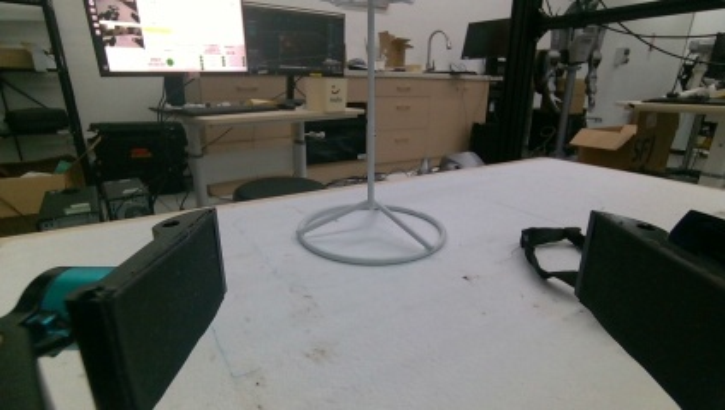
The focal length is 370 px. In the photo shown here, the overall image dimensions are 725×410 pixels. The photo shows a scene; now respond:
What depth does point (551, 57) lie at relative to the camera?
11.020 feet

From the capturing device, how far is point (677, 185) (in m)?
0.525

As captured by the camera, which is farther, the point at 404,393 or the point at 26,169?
the point at 26,169

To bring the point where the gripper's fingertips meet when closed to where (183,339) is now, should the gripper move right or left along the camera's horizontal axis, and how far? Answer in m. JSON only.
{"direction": "left", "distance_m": 0.047}

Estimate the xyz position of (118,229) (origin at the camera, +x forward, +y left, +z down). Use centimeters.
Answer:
(34.7, 23.0, 2.4)

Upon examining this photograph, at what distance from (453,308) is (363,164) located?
9.404 feet

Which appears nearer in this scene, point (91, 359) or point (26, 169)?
point (91, 359)

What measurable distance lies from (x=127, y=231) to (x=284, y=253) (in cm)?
16.1

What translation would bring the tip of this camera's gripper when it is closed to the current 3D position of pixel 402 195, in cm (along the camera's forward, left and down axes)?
(34.5, -3.9, -1.9)

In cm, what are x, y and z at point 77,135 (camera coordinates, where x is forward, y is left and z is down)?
(228.9, 177.2, -42.9)

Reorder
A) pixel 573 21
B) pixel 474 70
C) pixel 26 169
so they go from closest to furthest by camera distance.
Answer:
pixel 573 21 → pixel 26 169 → pixel 474 70

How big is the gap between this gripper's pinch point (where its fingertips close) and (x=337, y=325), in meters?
0.124

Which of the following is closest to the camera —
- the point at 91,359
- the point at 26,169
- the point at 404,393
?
the point at 91,359

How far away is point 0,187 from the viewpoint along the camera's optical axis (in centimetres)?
180.6

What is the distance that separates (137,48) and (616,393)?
66.97 inches

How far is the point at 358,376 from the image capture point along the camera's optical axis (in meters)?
0.179

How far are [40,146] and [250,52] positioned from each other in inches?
64.12

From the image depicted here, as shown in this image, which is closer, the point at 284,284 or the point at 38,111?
the point at 284,284

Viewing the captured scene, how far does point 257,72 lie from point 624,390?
1910 millimetres

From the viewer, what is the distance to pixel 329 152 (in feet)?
9.578

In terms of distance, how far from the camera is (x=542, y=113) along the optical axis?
350.9 cm

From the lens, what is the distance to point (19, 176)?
6.589ft

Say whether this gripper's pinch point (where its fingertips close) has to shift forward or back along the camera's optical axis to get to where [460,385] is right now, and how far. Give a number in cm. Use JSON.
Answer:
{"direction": "forward", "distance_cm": 6.1}

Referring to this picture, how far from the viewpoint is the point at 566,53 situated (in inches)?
129.76

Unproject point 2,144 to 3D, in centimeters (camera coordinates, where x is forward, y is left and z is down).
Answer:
(223.8, 218.3, -36.6)

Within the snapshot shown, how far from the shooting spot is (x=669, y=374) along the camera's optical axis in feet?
0.221

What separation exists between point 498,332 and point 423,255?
99 mm
